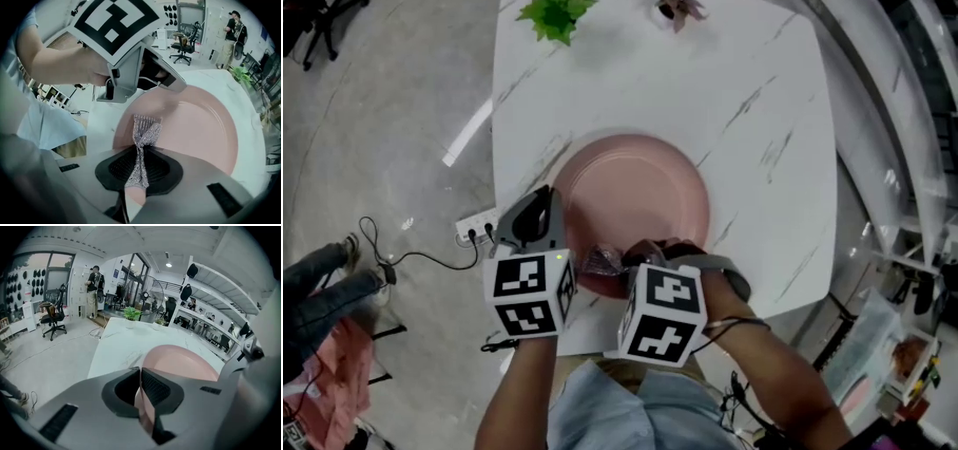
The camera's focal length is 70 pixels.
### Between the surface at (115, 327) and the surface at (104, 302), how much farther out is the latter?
90.1 in.

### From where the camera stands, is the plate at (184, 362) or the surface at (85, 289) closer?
The plate at (184, 362).

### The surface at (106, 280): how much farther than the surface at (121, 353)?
85.8 in.

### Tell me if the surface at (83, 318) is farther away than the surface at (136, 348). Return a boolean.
True

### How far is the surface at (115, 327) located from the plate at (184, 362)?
12.2 in.

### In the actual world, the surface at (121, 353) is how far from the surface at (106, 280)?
149.8 in.

